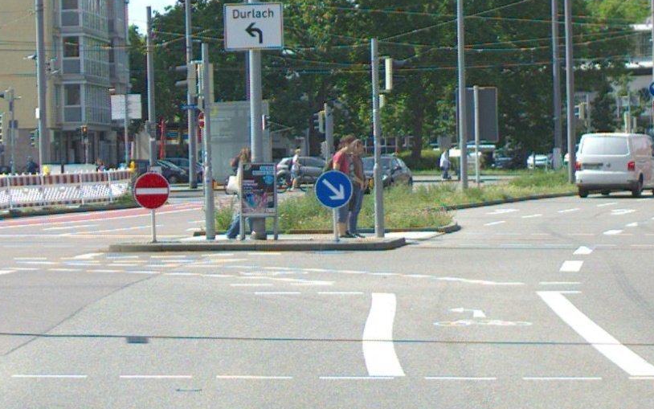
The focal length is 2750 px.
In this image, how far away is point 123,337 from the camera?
23.4 metres

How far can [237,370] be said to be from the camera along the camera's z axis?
19.7 m

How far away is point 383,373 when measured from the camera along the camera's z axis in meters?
19.4

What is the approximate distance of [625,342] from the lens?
22.8m

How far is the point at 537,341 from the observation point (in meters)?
22.9

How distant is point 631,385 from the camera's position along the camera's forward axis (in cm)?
1867

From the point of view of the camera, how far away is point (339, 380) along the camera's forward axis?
18.9 meters

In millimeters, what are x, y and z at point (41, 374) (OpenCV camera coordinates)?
(-1987, 1173, 19110)

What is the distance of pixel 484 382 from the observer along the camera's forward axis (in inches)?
742

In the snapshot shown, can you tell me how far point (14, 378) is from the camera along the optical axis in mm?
18946
